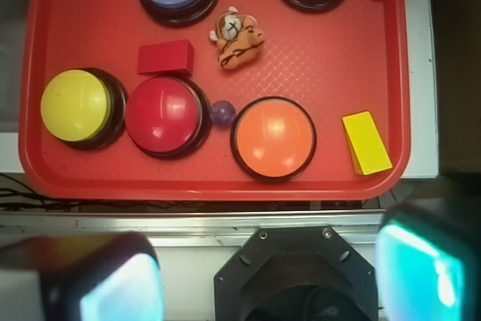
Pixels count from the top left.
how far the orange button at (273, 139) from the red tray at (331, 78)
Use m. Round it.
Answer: 0.10 m
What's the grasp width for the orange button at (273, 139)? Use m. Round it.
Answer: 0.08 m
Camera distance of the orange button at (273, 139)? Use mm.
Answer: 269 mm
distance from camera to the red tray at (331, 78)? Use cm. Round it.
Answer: 31 cm
